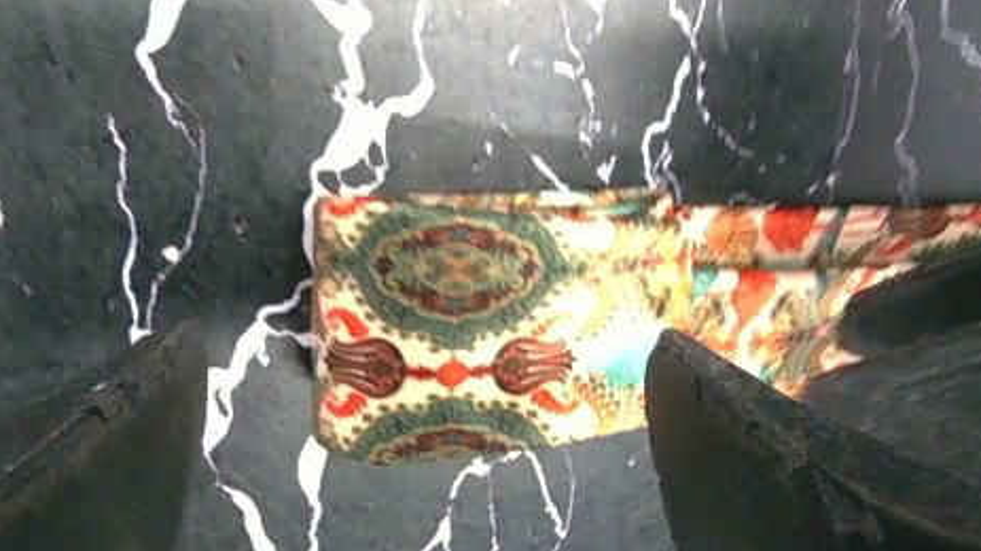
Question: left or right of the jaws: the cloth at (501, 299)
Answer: right

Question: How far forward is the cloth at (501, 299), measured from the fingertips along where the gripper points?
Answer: 2.2 cm

